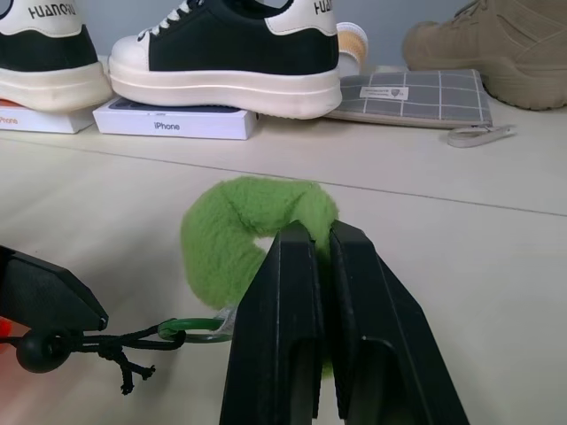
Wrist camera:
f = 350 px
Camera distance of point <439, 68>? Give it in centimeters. 47.5 centimeters
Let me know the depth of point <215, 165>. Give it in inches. 12.6 inches
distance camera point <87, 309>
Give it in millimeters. 138 millimeters
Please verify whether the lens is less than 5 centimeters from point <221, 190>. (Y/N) N
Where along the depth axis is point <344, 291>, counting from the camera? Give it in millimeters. 66 millimeters
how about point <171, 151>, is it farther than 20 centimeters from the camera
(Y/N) Y
